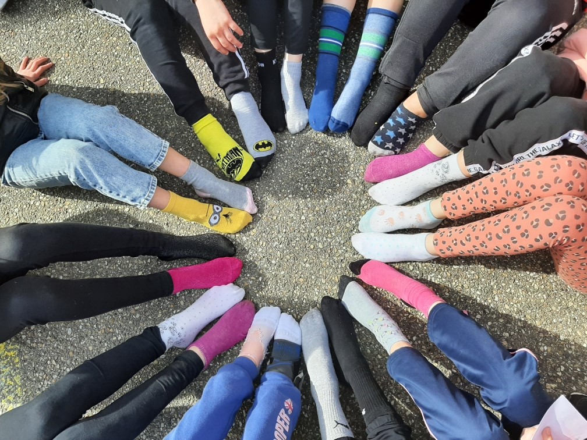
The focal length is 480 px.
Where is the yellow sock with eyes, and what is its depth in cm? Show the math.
Pixel: (208, 215)
Edges: (168, 204), (247, 224)
Span in pixels = √((247 - 168)² + (224 - 204)²) = 81 px
Real span ≈ 19.5 cm
Distance from the camera = focal length × real span / span in pixels = 480 × 19.5 / 81 = 115.6 cm
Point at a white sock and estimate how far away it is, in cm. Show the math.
Pixel: (417, 181)
Edges: (373, 198), (458, 166)
Span in pixels = √((458 - 373)² + (198 - 166)²) = 91 px
Real span ≈ 21.1 cm
Distance from the camera = focal length × real span / span in pixels = 480 × 21.1 / 91 = 111.3 cm
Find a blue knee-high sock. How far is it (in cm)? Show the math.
Pixel: (328, 63)
Edges: (317, 130), (336, 6)
Span in pixels = √((336 - 317)² + (130 - 6)²) = 125 px
Real span ≈ 31.0 cm
Distance from the camera = focal length × real span / span in pixels = 480 × 31.0 / 125 = 119.0 cm
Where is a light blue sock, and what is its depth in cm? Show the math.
Pixel: (362, 67)
Edges: (336, 132), (385, 10)
Span in pixels = √((385 - 336)² + (132 - 10)²) = 131 px
Real span ≈ 32.0 cm
Distance from the camera = focal length × real span / span in pixels = 480 × 32.0 / 131 = 117.3 cm
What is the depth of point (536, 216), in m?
0.900
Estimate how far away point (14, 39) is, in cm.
131.5
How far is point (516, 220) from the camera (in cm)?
92.5
